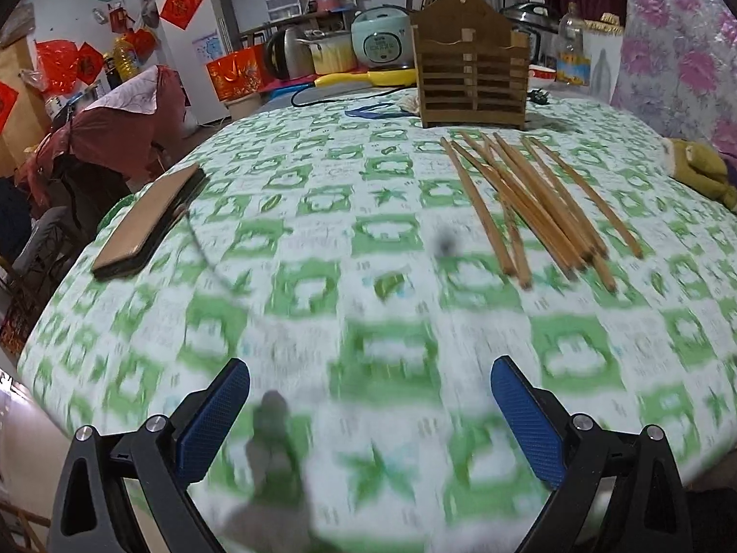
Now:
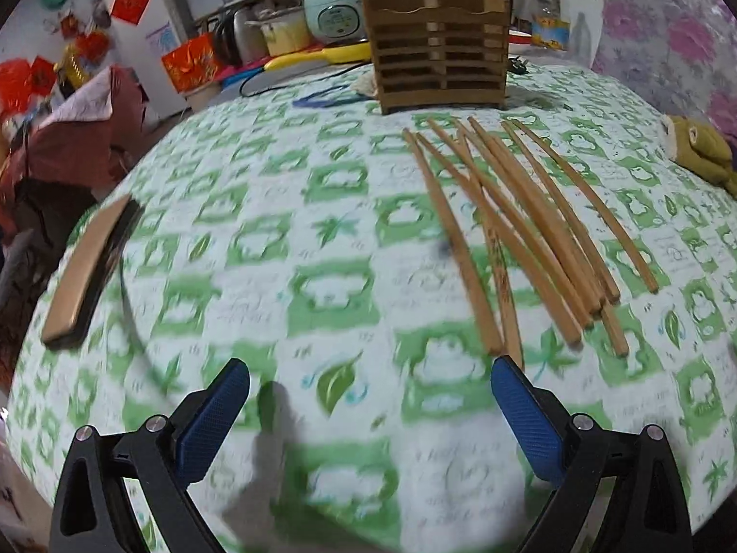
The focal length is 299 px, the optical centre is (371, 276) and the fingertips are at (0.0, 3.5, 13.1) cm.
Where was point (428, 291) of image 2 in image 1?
[459, 234]
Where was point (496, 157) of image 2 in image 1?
[514, 161]
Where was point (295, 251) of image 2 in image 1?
[356, 207]
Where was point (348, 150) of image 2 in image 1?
[396, 149]
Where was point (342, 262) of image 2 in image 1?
[394, 215]
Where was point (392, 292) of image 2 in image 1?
[433, 233]
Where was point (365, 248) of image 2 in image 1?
[411, 208]
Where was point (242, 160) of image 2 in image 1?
[304, 150]
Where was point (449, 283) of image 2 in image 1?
[475, 230]
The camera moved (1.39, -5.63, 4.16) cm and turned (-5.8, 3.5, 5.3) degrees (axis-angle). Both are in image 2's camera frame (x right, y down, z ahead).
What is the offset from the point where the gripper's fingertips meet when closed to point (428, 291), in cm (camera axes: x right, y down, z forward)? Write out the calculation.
In image 1: (459, 234)
Lens distortion: small
Without the rotation = (459, 234) rotated by (5.8, -3.5, -5.3) degrees = (435, 196)
Parallax in y = 196 - 291 = -95 px
Pixels from centre = 196 - 276 = -80 px
Depth = (focal length · move down - pixels from centre · move ahead) / parallax = (299 · (-5.63) - (-80) · 4.16) / (-95) = (-1683.37 - (-332.8)) / (-95) = -1350.57 / (-95) = 14.2 cm
Right of the camera = (x - centre x) · depth / focal length = (428 - 371) · 14.2 / 299 = 2.7 cm
Down from the camera = (y - centre y) · depth / focal length = (291 - 276) · 14.2 / 299 = 0.7 cm
From the fingertips = (right, down, depth) - fingertips = (2.7, 0.7, 14.2) - (0.0, 3.5, 13.1) = (2.7, -2.8, 1.1) cm
Between the fingers? no
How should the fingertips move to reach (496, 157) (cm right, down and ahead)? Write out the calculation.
In image 1: (514, 161)
Lens distortion: too large to triangulate
Depth by eye ≈ 20.3 cm
Right of the camera ≈ 9.6 cm
Down from the camera ≈ -9.1 cm
From the fingertips = (right, down, depth) - fingertips = (9.6, -9.1, 20.3) - (0.0, 3.5, 13.1) = (9.6, -12.6, 7.2) cm
Between the fingers? no
